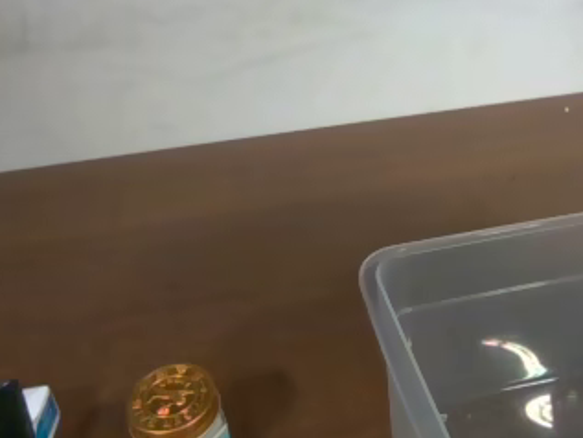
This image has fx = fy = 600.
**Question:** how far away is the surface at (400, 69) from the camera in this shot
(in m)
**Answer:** 0.613 metres

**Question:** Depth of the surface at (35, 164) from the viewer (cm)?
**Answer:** 61.1 centimetres

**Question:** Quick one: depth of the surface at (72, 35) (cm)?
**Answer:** 55.6 centimetres

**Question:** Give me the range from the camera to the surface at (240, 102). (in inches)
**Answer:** 23.9 inches

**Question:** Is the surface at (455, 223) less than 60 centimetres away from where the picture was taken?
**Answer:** yes

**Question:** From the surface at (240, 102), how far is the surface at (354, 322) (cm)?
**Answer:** 31.5 centimetres

